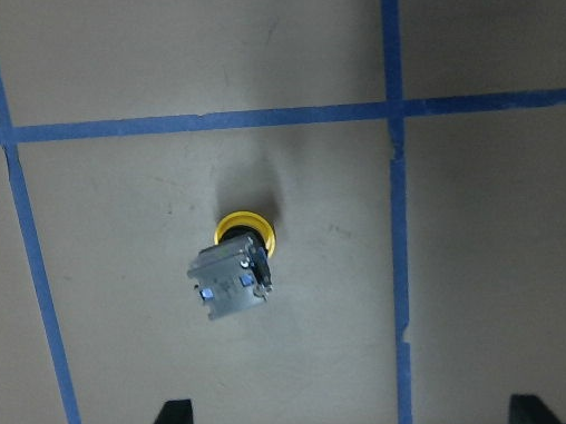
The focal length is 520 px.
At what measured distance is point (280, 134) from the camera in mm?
322

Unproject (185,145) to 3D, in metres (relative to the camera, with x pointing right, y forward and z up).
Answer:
(-0.061, 0.327, 0.042)

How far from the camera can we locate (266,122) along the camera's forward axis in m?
0.320

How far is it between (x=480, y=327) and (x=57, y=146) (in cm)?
30.3

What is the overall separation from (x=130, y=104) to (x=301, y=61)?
107 millimetres

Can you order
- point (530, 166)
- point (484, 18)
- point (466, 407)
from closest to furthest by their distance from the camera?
point (484, 18)
point (530, 166)
point (466, 407)

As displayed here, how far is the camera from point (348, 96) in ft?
1.027

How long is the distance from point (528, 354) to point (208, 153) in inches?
10.17

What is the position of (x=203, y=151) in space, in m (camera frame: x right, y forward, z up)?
(-0.050, 0.327, 0.038)

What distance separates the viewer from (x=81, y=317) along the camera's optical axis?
0.363 metres

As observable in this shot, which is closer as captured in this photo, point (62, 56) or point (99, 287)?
point (62, 56)

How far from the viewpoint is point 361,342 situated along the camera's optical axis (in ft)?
1.170

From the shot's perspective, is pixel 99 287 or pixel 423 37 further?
pixel 99 287

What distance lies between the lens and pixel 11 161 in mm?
336

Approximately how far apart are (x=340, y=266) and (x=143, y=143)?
14.9cm

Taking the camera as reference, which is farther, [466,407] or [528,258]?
[466,407]

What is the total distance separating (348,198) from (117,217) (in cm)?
15.0

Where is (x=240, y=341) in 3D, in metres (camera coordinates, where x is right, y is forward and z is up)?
(-0.030, 0.362, -0.091)

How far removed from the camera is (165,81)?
1.041ft

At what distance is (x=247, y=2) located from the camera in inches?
11.93

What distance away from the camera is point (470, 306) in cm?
34.5

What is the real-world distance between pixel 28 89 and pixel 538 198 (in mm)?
324

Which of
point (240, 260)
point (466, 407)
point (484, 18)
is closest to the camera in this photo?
point (240, 260)
